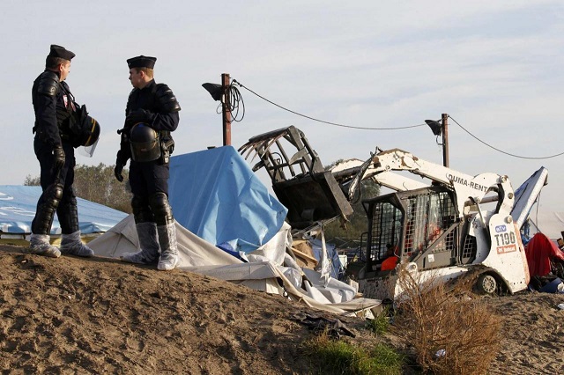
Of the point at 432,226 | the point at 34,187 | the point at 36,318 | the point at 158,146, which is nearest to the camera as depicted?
the point at 36,318

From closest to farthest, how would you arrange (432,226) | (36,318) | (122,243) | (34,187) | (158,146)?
1. (36,318)
2. (158,146)
3. (122,243)
4. (432,226)
5. (34,187)

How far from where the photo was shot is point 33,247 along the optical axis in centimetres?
800

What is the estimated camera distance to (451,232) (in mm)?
14406

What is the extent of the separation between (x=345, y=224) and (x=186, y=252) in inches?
158

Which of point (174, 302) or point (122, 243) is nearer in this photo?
point (174, 302)

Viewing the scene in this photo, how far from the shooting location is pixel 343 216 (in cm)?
1370

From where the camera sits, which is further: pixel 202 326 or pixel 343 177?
pixel 343 177

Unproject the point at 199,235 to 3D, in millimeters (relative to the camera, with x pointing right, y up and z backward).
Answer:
(-1147, -669, -11609)

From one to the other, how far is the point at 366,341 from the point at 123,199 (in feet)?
111

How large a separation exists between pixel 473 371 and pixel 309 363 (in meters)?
1.57

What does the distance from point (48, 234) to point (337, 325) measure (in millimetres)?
2927

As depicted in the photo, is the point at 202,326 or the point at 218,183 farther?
the point at 218,183

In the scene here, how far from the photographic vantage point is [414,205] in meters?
14.1

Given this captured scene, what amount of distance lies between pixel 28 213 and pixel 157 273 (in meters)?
10.3

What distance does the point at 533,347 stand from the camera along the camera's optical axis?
9.27 meters

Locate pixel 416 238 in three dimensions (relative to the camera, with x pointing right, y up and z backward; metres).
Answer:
(2.25, -0.85, -13.95)

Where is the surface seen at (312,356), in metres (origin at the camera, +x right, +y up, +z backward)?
(0.26, -1.46, -7.23)

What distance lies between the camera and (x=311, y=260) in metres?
14.0

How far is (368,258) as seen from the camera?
1438cm

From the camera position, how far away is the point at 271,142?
14477 millimetres

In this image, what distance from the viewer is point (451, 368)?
7.53m

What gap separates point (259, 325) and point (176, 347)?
962mm
